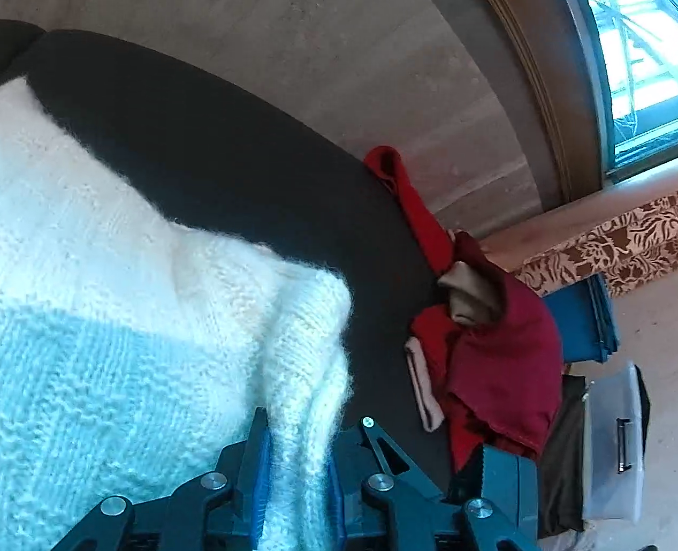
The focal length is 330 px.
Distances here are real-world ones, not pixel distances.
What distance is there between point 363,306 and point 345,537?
0.848ft

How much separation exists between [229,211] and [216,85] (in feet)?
0.564

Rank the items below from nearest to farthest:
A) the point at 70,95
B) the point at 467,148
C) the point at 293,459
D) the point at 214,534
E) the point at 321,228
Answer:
the point at 214,534 < the point at 293,459 < the point at 70,95 < the point at 321,228 < the point at 467,148

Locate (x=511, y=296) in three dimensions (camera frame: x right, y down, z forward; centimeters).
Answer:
(23.7, 2.1, 40.7)

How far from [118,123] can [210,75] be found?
0.151 metres

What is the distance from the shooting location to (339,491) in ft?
0.244

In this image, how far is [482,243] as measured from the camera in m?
0.744

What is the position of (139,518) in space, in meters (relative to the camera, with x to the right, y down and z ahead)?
(-0.046, 0.056, 0.051)

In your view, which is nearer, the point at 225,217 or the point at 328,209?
the point at 225,217

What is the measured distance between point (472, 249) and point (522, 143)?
23.6 centimetres

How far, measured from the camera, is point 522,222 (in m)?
0.697

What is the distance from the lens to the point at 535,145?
0.500 m

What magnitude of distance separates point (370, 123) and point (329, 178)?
147 millimetres

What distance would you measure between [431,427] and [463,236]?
1.480 ft

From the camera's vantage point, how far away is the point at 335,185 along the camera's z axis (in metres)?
0.375

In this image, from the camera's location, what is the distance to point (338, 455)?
9.0 centimetres

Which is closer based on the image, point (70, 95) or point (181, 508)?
point (181, 508)

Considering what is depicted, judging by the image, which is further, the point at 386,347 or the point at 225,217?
the point at 386,347

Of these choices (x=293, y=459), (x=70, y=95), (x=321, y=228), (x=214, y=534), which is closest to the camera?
(x=214, y=534)

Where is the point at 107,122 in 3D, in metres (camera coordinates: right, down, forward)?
(-0.159, -0.119, 0.174)

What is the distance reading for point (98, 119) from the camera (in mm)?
169

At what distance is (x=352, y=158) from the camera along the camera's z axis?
17.96 inches

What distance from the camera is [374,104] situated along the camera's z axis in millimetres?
416
